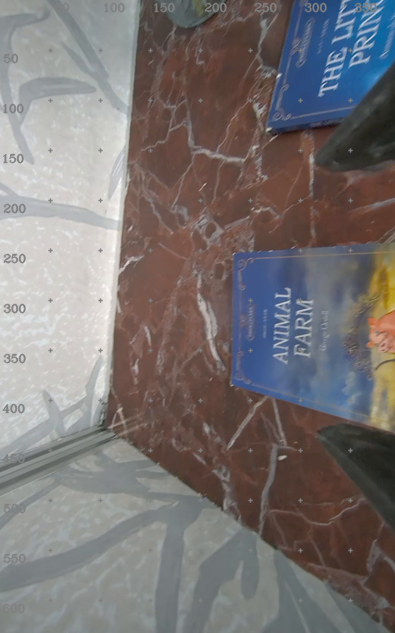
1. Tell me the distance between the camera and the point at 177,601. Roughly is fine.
The camera is 28 cm from the point at 177,601.
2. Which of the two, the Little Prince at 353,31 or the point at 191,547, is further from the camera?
The point at 191,547 is deeper.
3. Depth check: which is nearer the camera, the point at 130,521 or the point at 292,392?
That's the point at 292,392.
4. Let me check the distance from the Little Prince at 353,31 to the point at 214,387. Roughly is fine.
~37 cm
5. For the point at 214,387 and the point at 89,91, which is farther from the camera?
The point at 89,91 is farther.
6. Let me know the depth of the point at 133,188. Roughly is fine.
Its depth is about 41 cm.
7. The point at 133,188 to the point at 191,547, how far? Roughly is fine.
Estimated: 51 cm.
